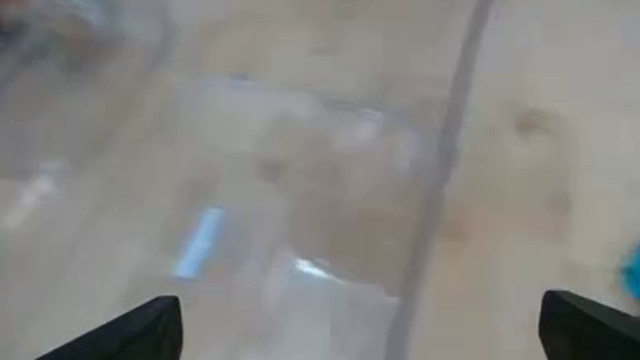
Input: Lateral offset, tool tip to the bin @ (320,162)? Reply in plain English.
Output: About 0.4 cm to the left, I think.
Input: How far ahead of the fingertips, along the gripper's axis, is the bin @ (320,162)? Reply in plain English.
Output: Roughly 17.8 cm ahead of the tips.
